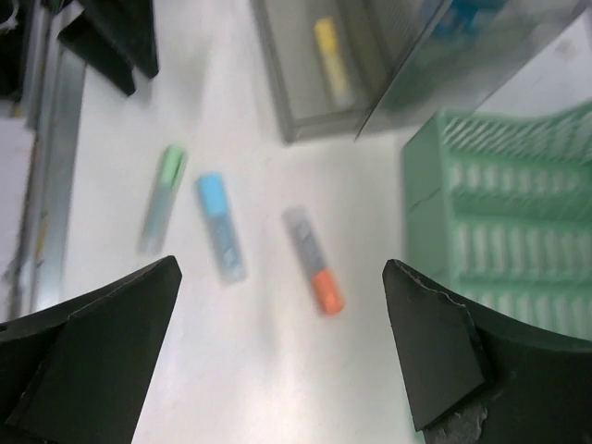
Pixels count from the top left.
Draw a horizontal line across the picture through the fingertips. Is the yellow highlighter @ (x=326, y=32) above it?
Yes.
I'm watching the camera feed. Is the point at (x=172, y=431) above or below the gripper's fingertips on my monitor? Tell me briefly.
The point at (x=172, y=431) appears below the gripper's fingertips in the photo.
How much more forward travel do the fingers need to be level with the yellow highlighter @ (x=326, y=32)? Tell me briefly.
It's 39.0 cm.
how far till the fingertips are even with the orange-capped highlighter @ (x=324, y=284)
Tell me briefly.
Approximately 10.5 cm.
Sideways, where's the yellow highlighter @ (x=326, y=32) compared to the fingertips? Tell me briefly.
Roughly 4.1 cm to the right.
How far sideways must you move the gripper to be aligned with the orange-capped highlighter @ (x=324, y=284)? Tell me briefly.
Close to 3.4 cm to the right.
